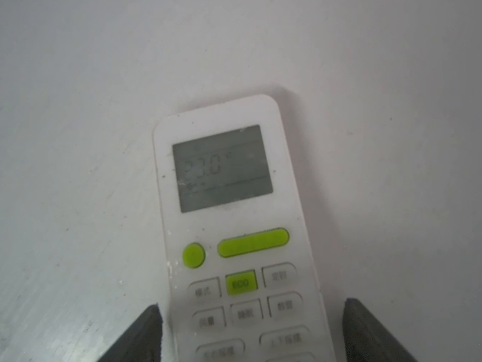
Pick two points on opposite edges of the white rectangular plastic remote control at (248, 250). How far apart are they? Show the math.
Real size ≈ 5.4 cm
Endpoints: (167, 268), (308, 238)
Size in the image = √((308 − 167)² + (268 − 238)²) = 144 px
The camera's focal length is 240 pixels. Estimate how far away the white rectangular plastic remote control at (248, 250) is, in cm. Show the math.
Distance = focal length × real size ÷ size in the image = 240 × 5.4 ÷ 144 = 9.0 cm
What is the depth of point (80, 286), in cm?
10.4
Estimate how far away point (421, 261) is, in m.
0.097
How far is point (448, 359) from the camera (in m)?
0.090
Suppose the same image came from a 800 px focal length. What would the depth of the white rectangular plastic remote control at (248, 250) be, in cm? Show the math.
Distance = focal length × real size ÷ size in the image = 800 × 5.4 ÷ 144 = 30.0 cm
